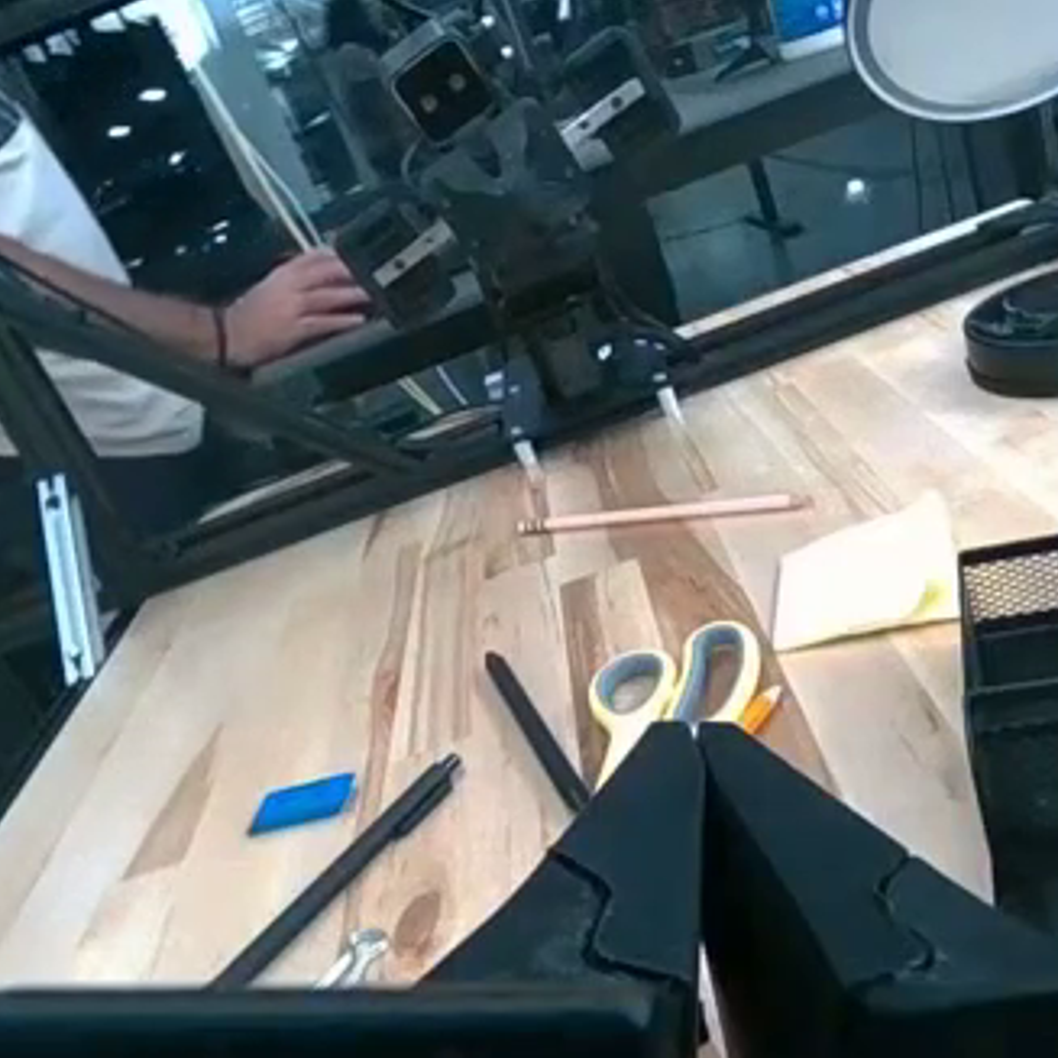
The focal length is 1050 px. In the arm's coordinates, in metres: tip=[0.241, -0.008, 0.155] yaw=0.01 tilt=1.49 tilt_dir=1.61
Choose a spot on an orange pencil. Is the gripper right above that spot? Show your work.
Orange pencil: pixel (765, 703)
Where the gripper would land: below the image
Error right in the image ≈ -0.006 m
Error up in the image ≈ 0.243 m
Image right, in the arm's axes = (cos(yaw), sin(yaw)) = (cos(0.01), sin(0.01)) = (1.000, 0.010)
Image up, in the arm's axes = (-sin(yaw), cos(yaw)) = (-0.010, 1.000)
Move = error right · image right + error up · image up = -0.006 · (1.000, 0.010) + 0.243 · (-0.010, 1.000) = (-0.008, 0.243) m
Target = tip + move = (0.241, -0.008) + (-0.008, 0.243) = (0.233, 0.235) m
Distance to move = √((-0.008)² + 0.243²) = 0.243 m
Lined up (within 0.02 m)? 0.243 ≥ 0.02, so no
